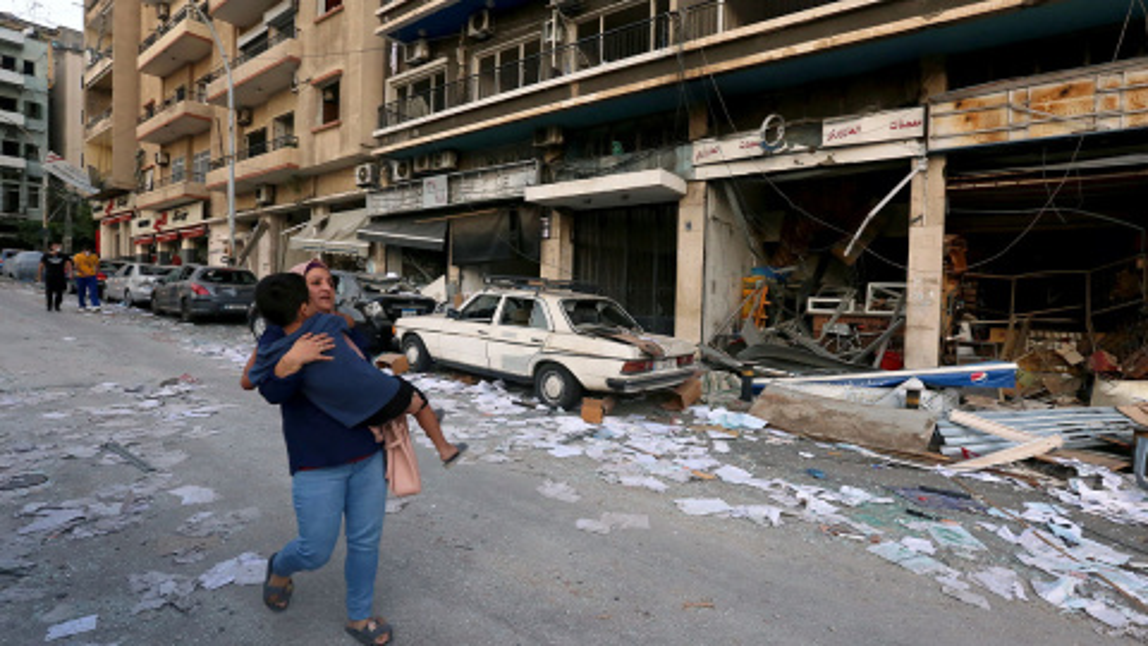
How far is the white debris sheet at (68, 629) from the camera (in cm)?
254.3
